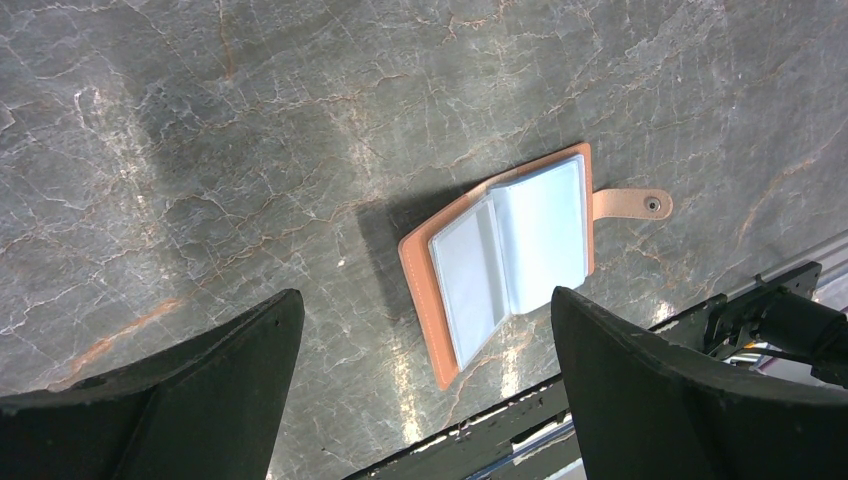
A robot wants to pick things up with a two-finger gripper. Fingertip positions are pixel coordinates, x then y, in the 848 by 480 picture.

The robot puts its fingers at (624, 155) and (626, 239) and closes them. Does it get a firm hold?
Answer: Yes

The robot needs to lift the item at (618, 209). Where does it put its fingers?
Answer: [[620, 167], [633, 227]]

